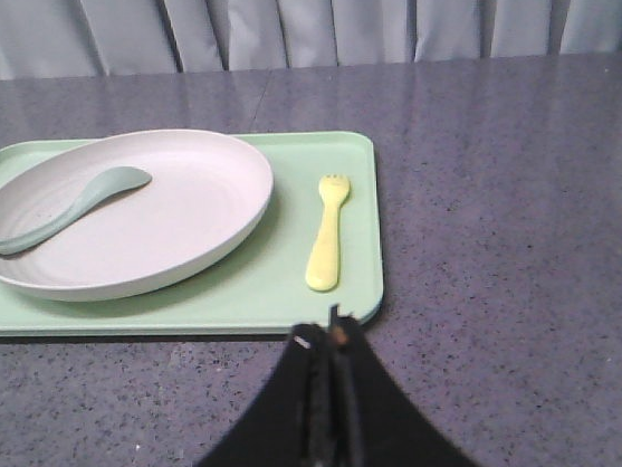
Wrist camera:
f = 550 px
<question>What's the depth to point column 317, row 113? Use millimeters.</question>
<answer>Roughly 612 mm from the viewpoint.</answer>
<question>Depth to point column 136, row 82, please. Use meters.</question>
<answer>Depth: 0.735 m.</answer>
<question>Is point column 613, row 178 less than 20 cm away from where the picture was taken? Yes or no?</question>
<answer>no</answer>
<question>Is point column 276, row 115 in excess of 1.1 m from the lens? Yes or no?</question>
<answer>no</answer>
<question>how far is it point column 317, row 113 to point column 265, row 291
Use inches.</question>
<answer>Approximately 11.8 in.</answer>
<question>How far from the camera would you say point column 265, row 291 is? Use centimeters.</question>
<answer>I'd estimate 37.0 cm.</answer>
